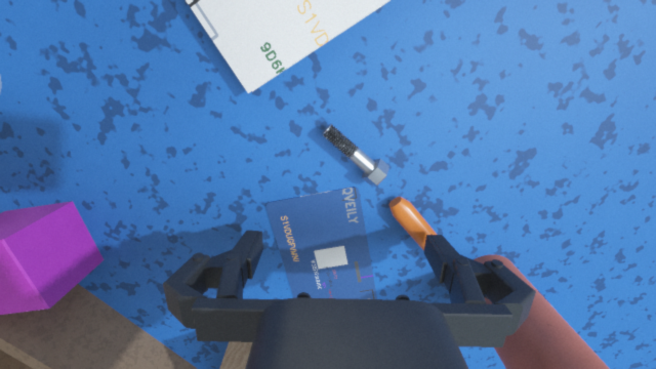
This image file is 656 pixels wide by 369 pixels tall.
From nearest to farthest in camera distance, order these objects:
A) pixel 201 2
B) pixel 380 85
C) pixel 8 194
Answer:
pixel 201 2 → pixel 380 85 → pixel 8 194

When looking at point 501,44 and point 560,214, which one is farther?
point 560,214

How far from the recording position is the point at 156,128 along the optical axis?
15.5 centimetres

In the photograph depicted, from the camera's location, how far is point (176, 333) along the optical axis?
0.688 ft

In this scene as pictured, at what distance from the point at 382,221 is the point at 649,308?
0.653 ft

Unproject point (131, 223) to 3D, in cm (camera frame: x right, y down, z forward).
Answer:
(-11.6, 2.3, 17.6)

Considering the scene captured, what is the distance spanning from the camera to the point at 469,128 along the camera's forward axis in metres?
0.156

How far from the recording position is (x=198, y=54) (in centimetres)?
14.1

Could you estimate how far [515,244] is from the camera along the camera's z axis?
18.3cm

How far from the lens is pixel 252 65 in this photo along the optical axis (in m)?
0.135

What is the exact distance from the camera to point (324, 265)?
0.188 metres

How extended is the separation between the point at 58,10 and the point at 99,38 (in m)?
0.019

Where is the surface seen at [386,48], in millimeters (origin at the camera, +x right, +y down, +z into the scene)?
(28, -64, 141)

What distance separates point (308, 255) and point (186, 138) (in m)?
0.096

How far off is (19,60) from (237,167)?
111mm

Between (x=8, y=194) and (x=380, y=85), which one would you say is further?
(x=8, y=194)

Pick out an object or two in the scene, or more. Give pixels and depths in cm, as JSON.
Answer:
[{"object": "card", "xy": [324, 244], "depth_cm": 18.1}, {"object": "plug", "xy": [411, 220], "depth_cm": 16.4}, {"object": "cylinder", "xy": [543, 336], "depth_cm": 13.2}, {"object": "bolt", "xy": [357, 156], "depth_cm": 15.1}, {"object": "cube", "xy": [42, 255], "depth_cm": 14.9}]

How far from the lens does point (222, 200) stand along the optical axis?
0.559 ft
